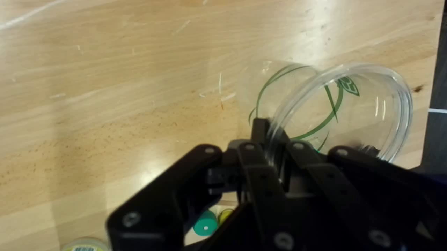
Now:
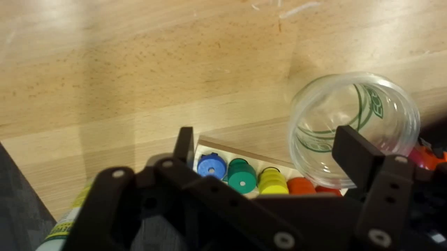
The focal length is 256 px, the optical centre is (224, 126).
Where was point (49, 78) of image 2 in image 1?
[19, 166]
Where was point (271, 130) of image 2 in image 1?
hidden
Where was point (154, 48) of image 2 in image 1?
[120, 131]
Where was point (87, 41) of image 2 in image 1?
[57, 131]
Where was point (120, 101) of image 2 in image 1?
[91, 176]
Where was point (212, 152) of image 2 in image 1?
hidden
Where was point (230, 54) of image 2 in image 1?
[185, 130]
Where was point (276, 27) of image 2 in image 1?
[219, 107]
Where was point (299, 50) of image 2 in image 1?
[238, 121]
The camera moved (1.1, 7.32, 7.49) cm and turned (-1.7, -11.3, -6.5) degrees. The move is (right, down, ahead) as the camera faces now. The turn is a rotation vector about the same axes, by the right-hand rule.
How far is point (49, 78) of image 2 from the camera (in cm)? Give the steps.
Match in image 1: (19, 166)
Lens distortion: small
Corrected for the turn = (19, 166) rotated by (1.7, 11.3, 6.5) degrees = (89, 136)
Shift in y = 136 - 78 = 58 px
Pixels from centre = 136 - 126 = 10 px
Depth = (focal length * move down - pixels from centre * move ahead) / shift = (256 * 7.32 - 10 * 7.49) / 58 = (1873.92 - 74.9) / 58 = 1799.02 / 58 = 31.0 cm
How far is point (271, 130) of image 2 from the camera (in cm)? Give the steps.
Match in image 1: hidden, so can't triangulate
Depth by eye ≈ 32.4 cm
